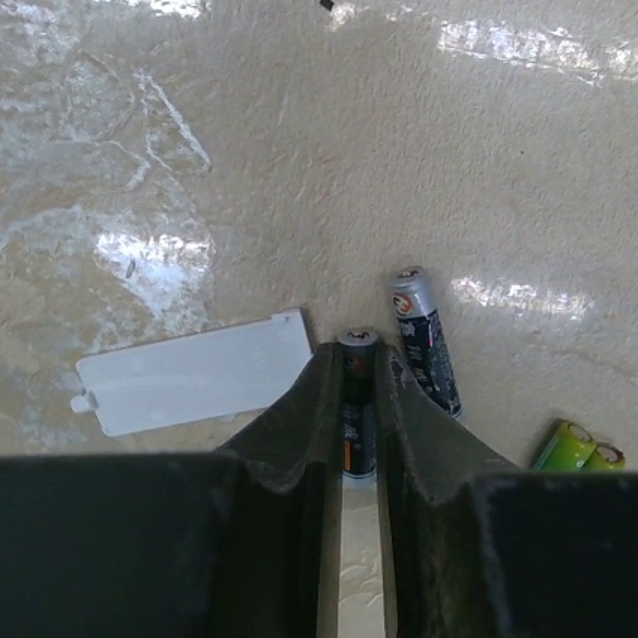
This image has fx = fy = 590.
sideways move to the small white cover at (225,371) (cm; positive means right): -3.5
